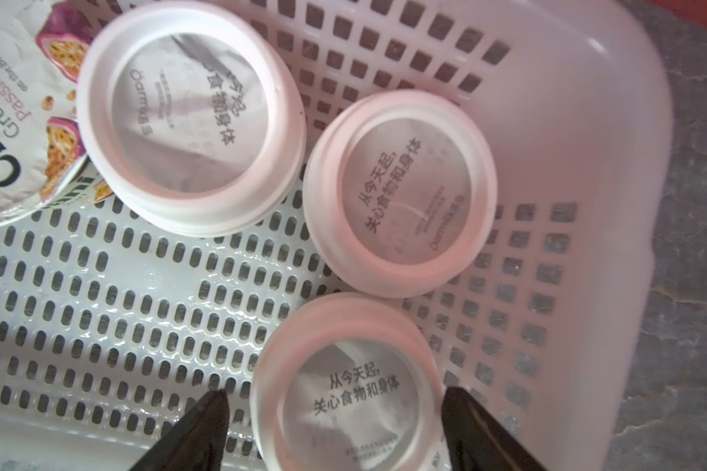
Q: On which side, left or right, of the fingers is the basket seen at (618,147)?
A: Right
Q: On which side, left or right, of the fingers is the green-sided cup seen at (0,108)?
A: Left
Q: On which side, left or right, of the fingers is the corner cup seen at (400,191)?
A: Right
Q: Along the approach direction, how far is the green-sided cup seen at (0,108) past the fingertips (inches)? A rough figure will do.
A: 2 inches
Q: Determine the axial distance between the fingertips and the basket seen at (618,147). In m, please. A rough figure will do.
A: 0.03 metres
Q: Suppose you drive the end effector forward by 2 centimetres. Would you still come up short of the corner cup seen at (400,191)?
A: Yes
